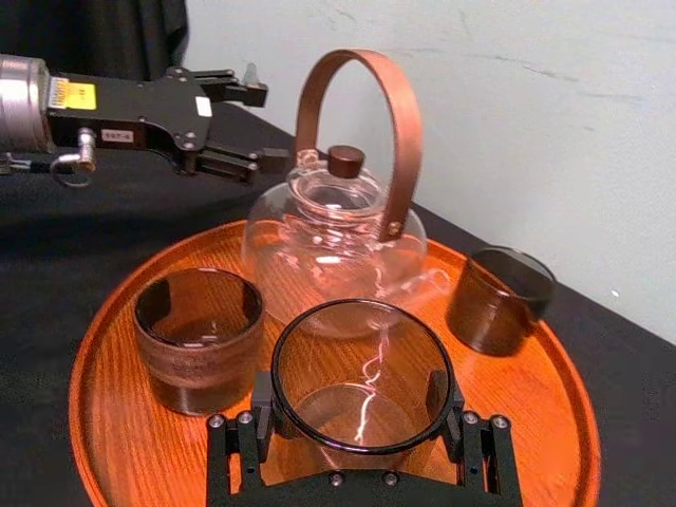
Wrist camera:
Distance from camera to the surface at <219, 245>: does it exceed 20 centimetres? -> Yes.
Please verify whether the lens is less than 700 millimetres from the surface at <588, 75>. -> Yes.
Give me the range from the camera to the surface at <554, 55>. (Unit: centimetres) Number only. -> 37.5
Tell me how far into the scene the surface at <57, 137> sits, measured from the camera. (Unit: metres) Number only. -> 0.260
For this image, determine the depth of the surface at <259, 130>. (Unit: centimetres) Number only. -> 68.9
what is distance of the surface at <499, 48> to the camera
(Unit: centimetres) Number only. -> 40.8
